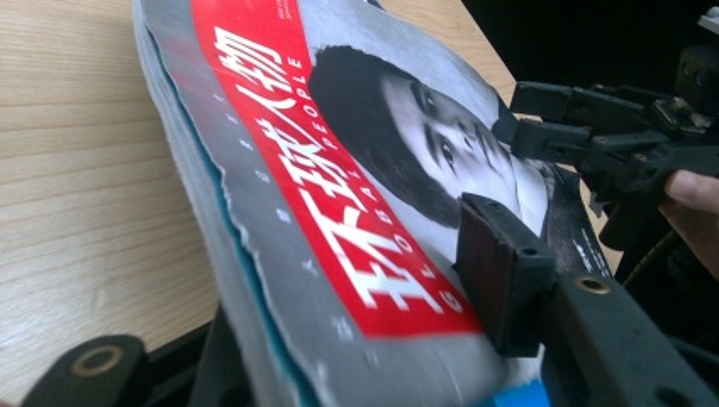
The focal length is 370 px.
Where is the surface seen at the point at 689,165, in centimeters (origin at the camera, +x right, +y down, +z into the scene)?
(19.1, -2.2, 21.1)

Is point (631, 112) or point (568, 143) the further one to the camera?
point (631, 112)

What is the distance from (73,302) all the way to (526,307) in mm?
136

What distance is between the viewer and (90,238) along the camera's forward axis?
131 mm

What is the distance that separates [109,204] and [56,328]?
4.6 centimetres

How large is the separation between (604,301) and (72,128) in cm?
18.1

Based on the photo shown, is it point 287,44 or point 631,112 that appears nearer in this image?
point 287,44

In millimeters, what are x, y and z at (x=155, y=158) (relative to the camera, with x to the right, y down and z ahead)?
(-88, -19, 158)

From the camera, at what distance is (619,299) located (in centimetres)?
6.3

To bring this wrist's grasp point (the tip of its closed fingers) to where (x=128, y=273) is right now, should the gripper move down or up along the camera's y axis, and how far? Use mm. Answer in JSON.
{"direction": "down", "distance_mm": 19}

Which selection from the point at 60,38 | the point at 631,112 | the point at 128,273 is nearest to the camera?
the point at 128,273

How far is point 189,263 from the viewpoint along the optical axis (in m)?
0.147

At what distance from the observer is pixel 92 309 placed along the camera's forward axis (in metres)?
0.122

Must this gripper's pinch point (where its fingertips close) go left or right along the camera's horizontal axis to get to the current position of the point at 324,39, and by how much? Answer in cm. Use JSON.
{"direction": "left", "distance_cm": 2.7}

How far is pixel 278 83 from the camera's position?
0.133m

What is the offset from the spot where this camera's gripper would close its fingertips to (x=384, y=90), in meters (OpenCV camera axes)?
(0.002, -0.062, 0.068)

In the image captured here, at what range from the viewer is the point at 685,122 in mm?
223

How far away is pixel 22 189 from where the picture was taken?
0.125 m

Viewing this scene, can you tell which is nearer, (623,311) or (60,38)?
(623,311)

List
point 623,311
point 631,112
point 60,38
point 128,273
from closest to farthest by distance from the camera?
point 623,311
point 128,273
point 60,38
point 631,112

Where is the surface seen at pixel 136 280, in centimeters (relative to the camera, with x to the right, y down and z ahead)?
(-8.1, 2.8, 13.3)

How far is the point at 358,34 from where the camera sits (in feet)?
0.637

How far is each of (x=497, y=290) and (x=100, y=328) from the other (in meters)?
0.125

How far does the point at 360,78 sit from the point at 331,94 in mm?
25

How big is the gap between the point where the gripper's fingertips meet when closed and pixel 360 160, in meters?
0.035

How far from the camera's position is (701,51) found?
237 millimetres

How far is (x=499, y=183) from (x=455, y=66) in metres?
0.092
